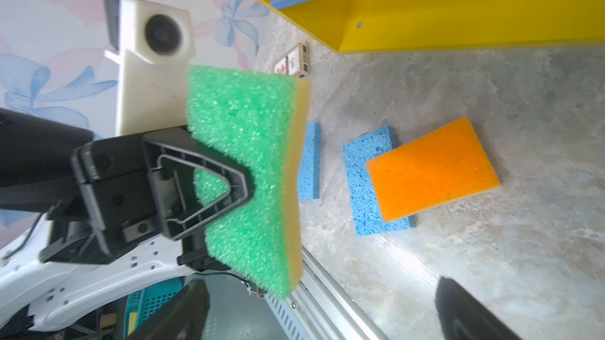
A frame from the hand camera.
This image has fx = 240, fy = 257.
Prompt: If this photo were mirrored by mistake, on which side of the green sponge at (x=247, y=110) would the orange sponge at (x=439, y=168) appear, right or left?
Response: Left

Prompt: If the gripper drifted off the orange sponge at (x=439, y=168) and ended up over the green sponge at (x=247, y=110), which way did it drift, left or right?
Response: Left

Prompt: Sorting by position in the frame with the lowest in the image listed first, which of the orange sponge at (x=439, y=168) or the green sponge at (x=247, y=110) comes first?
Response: The orange sponge

